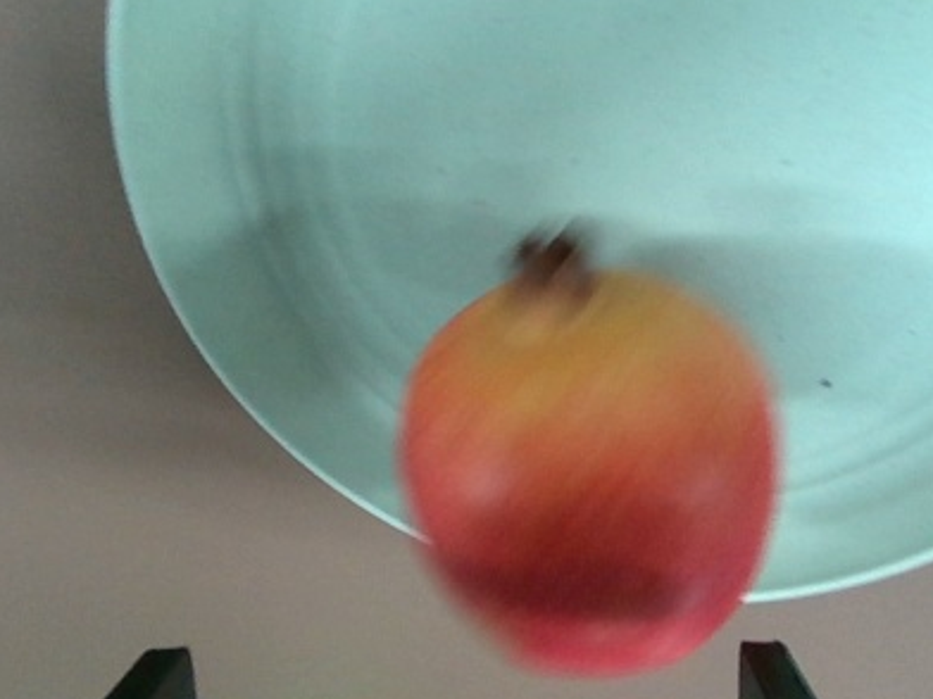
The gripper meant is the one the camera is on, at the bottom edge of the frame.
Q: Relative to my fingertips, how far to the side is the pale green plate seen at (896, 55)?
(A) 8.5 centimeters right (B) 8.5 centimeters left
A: A
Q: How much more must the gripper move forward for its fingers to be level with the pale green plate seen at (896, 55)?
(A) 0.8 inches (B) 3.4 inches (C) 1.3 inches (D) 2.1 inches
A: C
